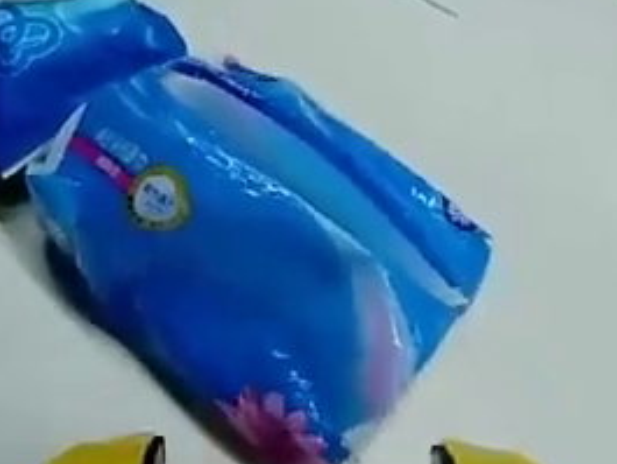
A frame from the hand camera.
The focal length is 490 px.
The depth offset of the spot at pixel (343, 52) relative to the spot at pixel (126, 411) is 141 mm.
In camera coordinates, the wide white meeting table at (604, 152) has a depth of 310 mm.
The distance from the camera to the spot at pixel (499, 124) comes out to 286 mm.
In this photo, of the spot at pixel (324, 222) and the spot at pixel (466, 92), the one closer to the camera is the spot at pixel (324, 222).
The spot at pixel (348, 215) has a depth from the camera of 129 mm.
